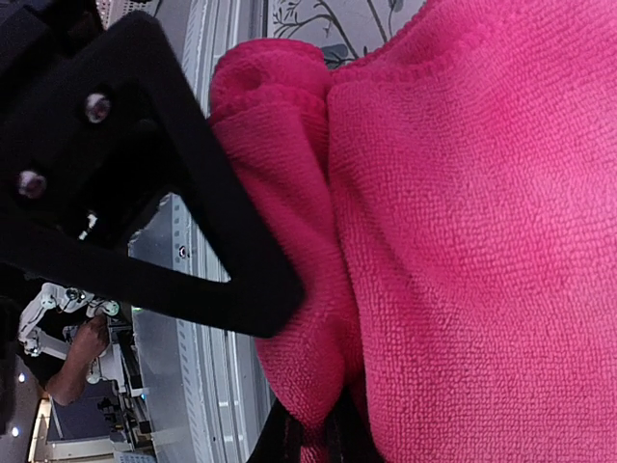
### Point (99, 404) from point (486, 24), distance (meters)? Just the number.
3.795

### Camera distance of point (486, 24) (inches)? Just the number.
2.4

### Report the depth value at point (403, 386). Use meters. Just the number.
0.067

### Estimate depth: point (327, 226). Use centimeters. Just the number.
8.3

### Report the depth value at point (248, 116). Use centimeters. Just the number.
8.0

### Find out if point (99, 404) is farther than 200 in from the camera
No.

